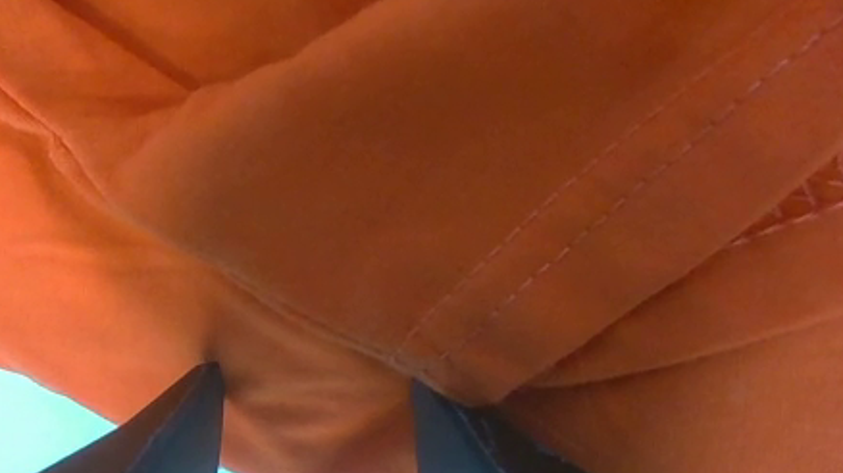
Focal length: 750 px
What forward distance along the gripper's axis separates the fingertips from the orange cloth located at (345, 116), in cm?
Answer: 2.2 cm
How far to the left or right of where the gripper is pointing is the orange cloth located at (345, 116), in cm?
Answer: 0.6 cm right
